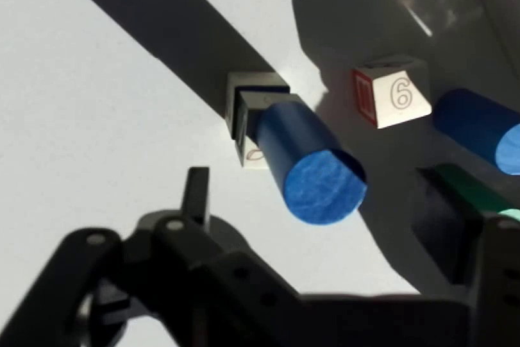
<question>If the camera were pointing due south, would the blue block at pixel (497, 133) be west or east of the cube at pixel (391, 86)?</question>
<answer>West.</answer>
<question>Does a tool sliding straight from the cube at pixel (391, 86) to the blue block at pixel (497, 133) move toward the image's right edge?</question>
<answer>Yes.</answer>
